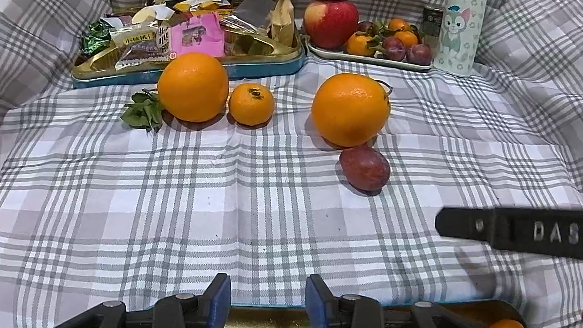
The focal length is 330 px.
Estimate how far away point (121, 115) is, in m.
0.31
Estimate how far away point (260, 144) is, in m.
0.30
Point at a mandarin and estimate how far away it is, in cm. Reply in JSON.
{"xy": [251, 105], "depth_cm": 30.0}
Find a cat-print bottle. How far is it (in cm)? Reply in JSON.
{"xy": [461, 15], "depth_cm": 36.1}
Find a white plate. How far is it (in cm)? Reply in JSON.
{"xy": [370, 59], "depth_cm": 40.2}
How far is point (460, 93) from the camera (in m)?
0.39
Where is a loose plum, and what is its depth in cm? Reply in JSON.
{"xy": [364, 168], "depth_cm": 25.8}
